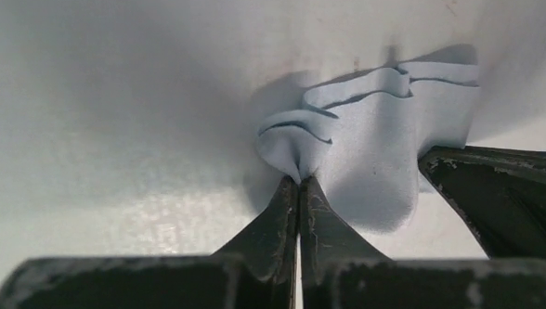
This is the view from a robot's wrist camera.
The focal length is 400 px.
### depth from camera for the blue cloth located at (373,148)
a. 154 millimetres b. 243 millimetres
a.

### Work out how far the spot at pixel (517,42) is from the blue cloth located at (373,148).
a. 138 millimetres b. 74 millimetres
b.

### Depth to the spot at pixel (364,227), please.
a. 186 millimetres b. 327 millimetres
a.

